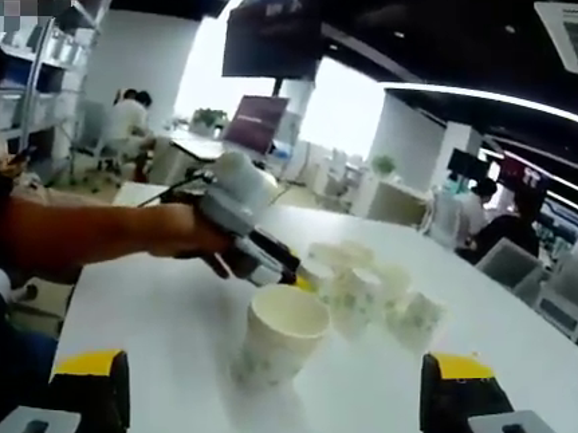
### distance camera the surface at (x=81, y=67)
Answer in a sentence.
Along the camera's viewing axis, the surface at (x=81, y=67) is 2.19 m out.

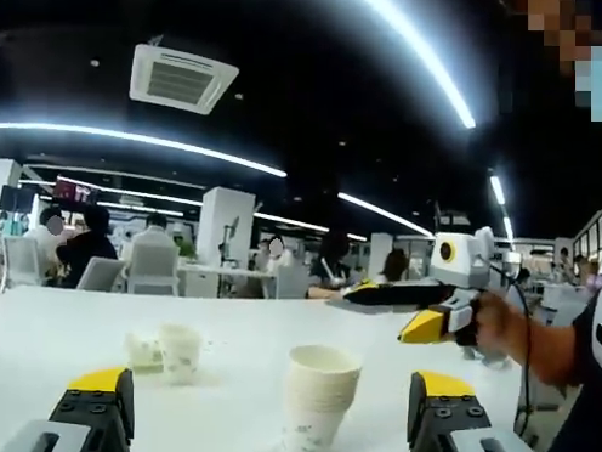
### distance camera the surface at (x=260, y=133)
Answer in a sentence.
Along the camera's viewing axis, the surface at (x=260, y=133) is 3.36 m out.

